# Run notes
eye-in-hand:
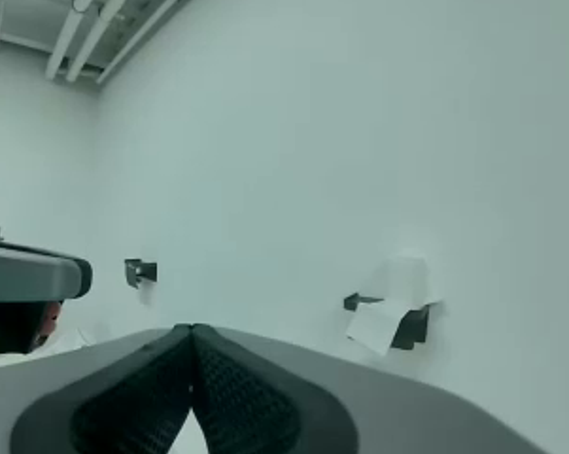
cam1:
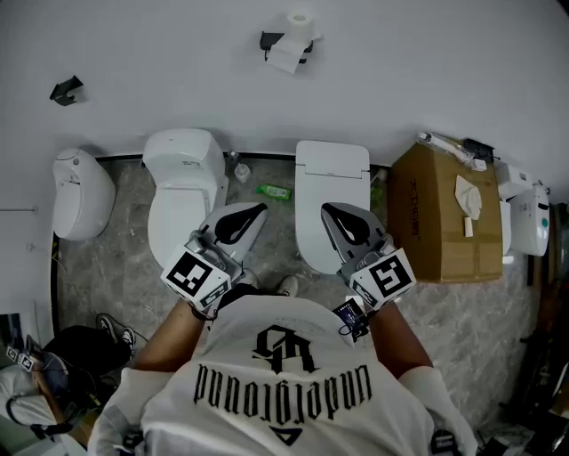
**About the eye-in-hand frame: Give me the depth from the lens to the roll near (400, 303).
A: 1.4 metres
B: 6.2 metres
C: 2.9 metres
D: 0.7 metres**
D

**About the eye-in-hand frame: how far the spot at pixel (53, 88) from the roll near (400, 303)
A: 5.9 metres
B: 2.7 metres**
B

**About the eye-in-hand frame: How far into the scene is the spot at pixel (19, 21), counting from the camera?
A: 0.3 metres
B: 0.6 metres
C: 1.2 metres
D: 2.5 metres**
C

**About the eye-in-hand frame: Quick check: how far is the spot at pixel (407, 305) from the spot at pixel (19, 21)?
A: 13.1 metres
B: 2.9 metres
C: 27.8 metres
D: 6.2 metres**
B

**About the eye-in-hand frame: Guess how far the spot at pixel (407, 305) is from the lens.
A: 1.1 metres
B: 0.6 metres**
B

